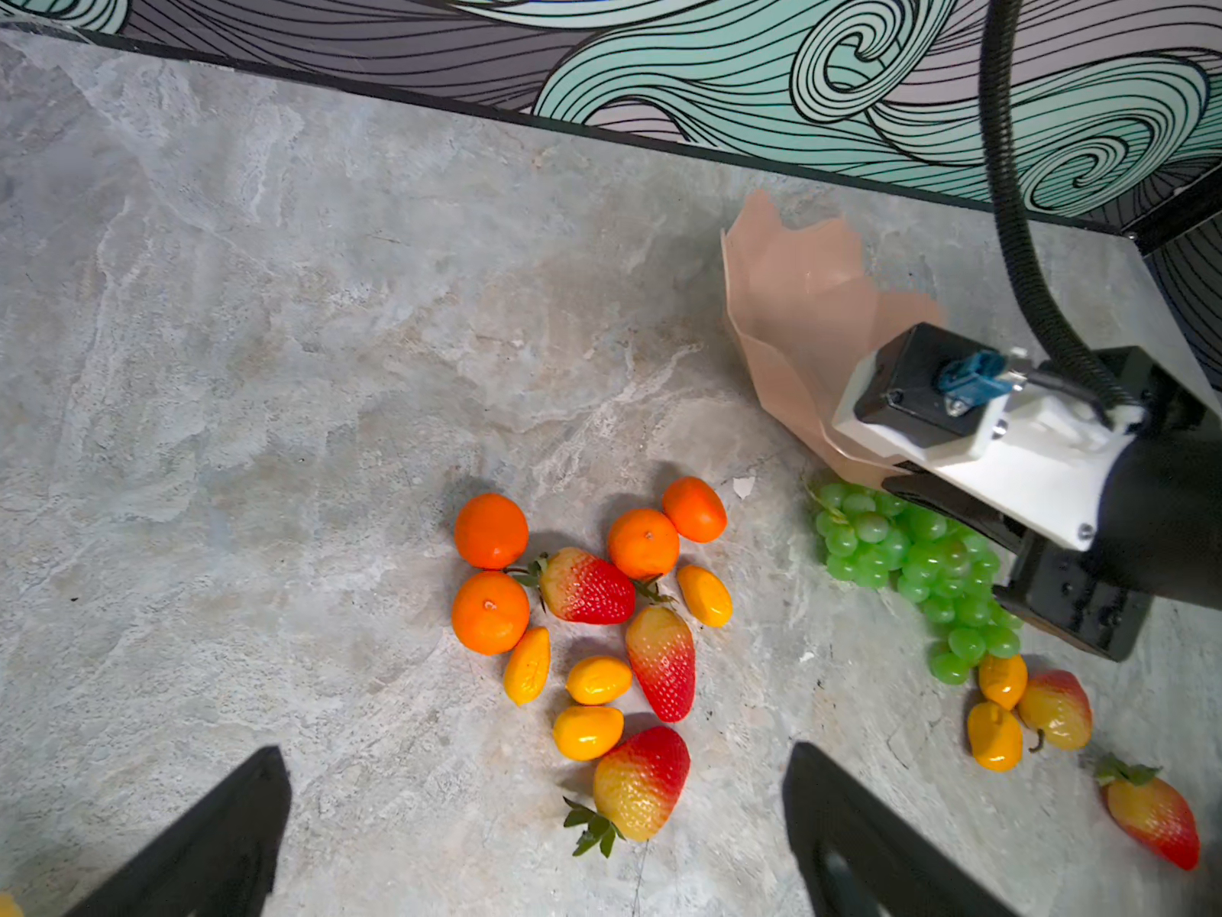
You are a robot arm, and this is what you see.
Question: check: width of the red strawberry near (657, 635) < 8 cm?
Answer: yes

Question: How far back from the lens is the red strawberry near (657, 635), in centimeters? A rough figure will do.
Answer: 29 cm, roughly.

